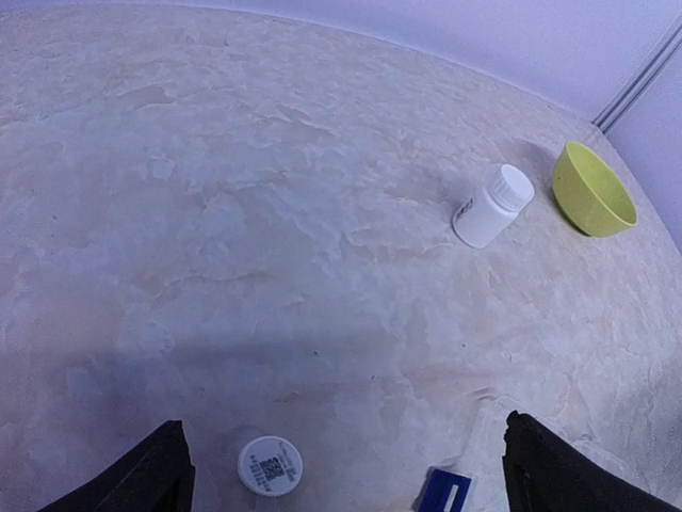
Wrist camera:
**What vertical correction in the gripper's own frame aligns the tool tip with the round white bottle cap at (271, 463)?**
Down by 44 mm

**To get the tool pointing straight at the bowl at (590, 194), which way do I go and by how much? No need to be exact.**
Right by 226 mm / up by 11 mm

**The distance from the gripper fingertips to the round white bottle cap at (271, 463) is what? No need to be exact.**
57 mm

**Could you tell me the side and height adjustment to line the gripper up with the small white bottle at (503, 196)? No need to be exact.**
Right by 101 mm / up by 23 mm

